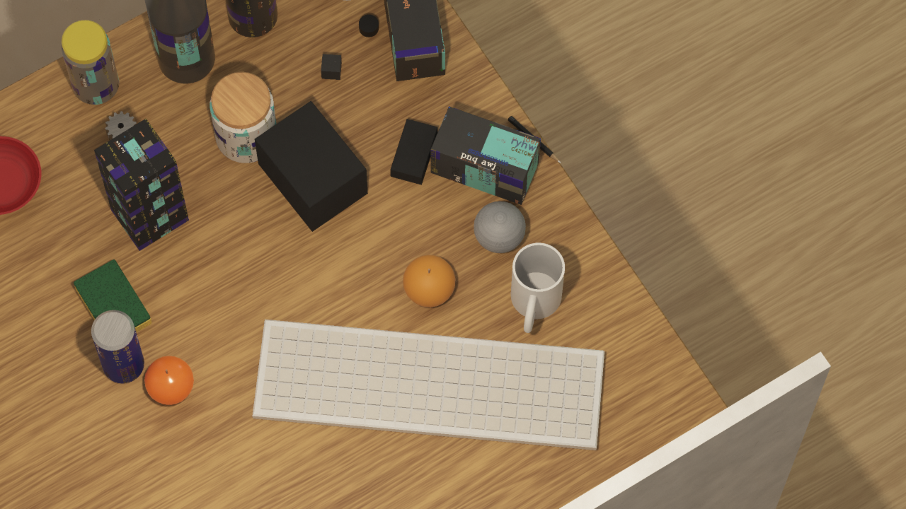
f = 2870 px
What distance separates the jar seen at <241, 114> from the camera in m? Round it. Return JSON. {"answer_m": 3.6}
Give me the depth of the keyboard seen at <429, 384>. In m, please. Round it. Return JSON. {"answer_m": 3.6}
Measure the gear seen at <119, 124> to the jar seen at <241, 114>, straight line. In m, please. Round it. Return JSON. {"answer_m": 0.2}
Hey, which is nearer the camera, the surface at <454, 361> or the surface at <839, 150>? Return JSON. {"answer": "surface at <454, 361>"}
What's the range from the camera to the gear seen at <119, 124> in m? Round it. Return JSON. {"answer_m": 3.8}
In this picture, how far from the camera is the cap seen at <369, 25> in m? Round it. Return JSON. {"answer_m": 3.8}
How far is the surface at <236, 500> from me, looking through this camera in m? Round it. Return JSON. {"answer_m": 3.6}
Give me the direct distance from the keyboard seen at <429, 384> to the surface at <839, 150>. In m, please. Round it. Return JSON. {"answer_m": 1.1}
